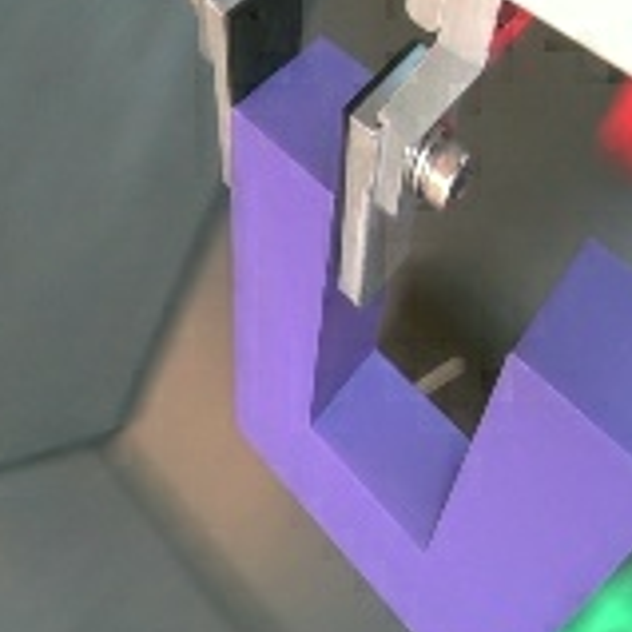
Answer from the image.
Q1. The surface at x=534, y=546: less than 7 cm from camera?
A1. no

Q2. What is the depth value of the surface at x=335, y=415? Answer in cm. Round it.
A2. 18 cm

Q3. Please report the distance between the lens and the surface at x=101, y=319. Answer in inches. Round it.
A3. 19 in

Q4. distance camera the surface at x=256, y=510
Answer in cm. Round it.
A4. 47 cm

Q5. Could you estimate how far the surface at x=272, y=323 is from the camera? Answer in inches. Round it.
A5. 6 in

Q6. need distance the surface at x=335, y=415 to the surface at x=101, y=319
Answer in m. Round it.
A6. 0.35 m

